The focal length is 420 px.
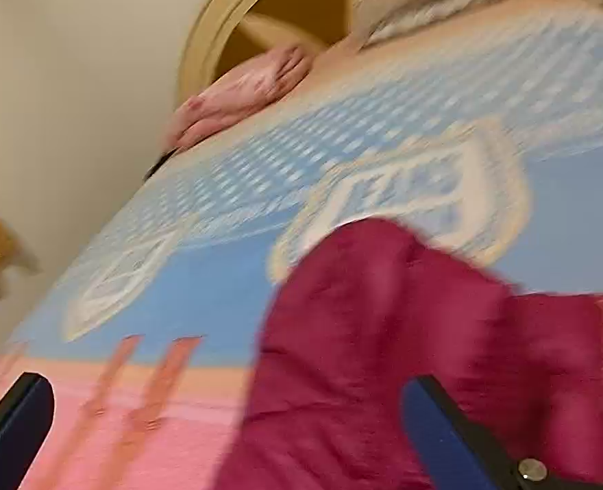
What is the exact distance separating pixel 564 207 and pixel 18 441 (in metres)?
0.45

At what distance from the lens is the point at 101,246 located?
3.710 ft

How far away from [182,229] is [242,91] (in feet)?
2.27

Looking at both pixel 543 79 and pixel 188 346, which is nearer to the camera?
pixel 188 346

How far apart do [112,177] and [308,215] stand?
2.04 metres

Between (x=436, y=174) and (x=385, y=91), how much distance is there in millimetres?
447

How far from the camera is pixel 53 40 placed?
6.424 ft

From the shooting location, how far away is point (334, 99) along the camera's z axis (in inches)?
41.75

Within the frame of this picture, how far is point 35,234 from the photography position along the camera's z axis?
1.80 m

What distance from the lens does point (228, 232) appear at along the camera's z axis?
0.73m

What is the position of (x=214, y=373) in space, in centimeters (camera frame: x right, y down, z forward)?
(-9.3, 14.2, 44.3)

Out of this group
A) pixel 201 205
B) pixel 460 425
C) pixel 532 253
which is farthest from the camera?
pixel 201 205

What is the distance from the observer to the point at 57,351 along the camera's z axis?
69.2cm

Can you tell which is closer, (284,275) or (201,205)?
(284,275)

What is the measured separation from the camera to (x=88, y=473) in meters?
0.39

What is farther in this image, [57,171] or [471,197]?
[57,171]

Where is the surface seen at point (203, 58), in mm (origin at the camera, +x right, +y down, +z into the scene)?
(-432, -880, 1809)

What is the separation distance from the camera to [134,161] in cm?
236.1

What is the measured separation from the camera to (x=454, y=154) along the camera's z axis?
1.810 ft

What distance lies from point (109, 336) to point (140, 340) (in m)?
0.10

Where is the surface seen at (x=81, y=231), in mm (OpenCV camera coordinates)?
(-1169, -80, 2046)

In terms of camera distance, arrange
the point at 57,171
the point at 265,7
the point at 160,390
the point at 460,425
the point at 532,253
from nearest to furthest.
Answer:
1. the point at 460,425
2. the point at 532,253
3. the point at 160,390
4. the point at 265,7
5. the point at 57,171

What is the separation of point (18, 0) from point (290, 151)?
7.421 ft
